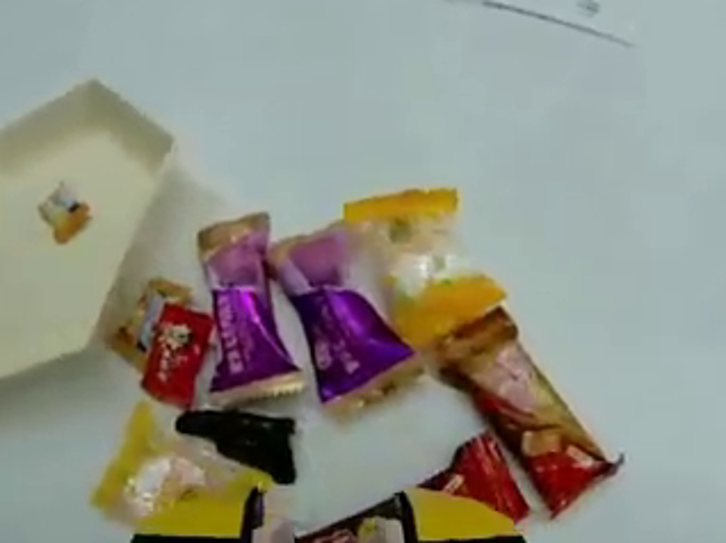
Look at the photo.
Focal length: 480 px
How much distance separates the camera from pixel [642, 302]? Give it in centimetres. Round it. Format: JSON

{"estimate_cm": 19}

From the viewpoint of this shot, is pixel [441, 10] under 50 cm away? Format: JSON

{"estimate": true}

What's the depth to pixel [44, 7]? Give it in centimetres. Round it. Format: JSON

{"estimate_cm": 43}

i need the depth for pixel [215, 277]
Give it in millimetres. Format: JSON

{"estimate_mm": 201}

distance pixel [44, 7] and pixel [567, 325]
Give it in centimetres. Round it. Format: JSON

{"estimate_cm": 63}

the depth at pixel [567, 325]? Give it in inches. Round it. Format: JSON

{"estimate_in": 8}

